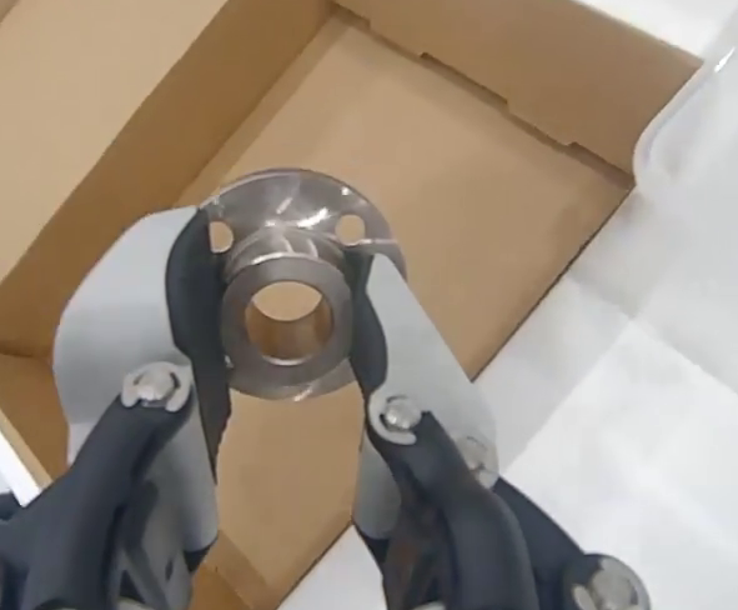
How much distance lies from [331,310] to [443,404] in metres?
0.039

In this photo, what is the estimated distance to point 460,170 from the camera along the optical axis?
33.1cm

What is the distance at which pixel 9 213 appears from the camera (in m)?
0.304

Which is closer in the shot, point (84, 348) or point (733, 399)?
point (84, 348)

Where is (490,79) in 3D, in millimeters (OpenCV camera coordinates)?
(64, -119, 325)

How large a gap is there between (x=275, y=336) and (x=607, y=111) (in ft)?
0.734

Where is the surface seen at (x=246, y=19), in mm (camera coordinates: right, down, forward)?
(-66, -159, 317)

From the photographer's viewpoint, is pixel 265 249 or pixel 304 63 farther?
pixel 304 63

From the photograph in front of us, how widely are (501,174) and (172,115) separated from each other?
7.10 inches

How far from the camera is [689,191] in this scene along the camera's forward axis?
226mm

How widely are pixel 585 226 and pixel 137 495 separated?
0.279 meters

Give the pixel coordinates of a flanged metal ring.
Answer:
(290, 216)

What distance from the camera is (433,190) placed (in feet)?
1.086

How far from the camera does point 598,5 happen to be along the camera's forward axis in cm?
33.8

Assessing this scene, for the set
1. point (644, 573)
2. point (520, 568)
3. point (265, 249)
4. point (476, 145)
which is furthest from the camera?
point (476, 145)

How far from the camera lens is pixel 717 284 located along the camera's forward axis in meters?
0.297

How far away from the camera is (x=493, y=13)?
29.0cm

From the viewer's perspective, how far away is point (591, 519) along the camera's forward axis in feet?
0.948
